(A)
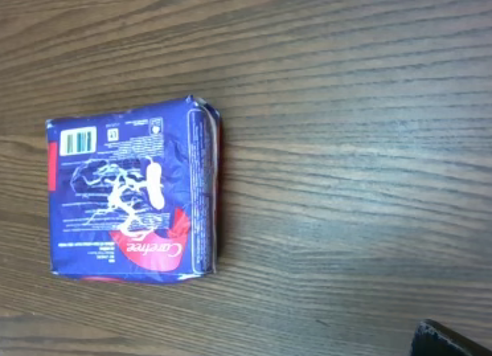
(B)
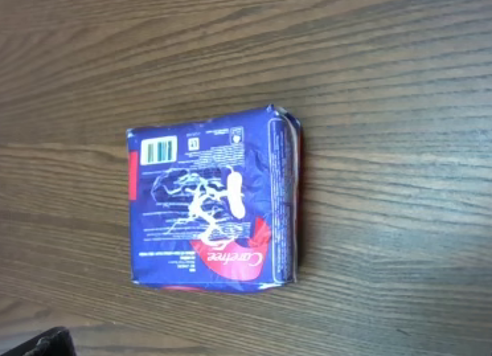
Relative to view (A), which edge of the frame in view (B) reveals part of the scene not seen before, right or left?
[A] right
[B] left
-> [B]
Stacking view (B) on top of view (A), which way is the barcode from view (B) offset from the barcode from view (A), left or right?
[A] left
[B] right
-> [B]
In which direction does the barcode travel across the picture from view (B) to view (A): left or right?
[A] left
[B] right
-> [A]
